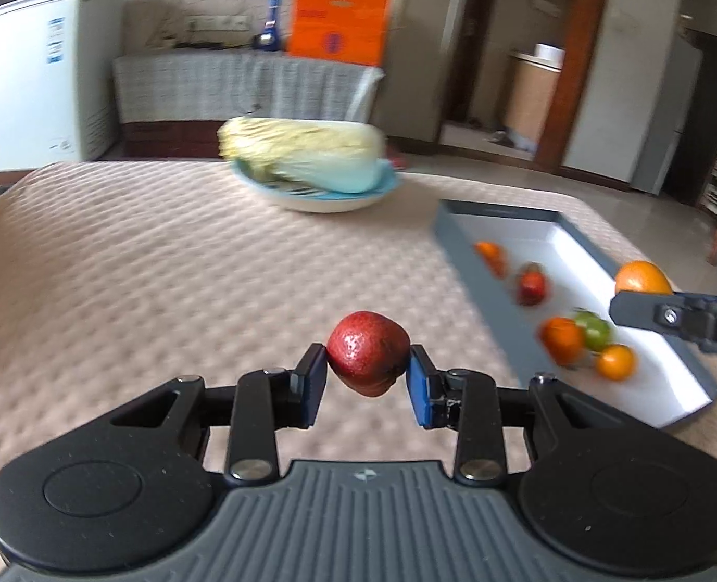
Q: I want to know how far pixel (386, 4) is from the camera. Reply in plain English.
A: About 51.0in.
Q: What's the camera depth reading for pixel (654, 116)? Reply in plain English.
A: It's roughly 86.6in from the lens.
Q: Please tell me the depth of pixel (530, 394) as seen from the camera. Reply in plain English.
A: The depth is 3.7in.
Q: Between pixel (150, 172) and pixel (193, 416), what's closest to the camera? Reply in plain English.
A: Pixel (193, 416) is closer to the camera.
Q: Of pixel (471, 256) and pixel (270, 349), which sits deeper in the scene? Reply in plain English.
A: Farther: pixel (471, 256)
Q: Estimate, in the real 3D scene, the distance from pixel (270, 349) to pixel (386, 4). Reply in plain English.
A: Roughly 63.2in in a straight line.
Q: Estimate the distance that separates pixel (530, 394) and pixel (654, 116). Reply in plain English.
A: I get 134.6in.
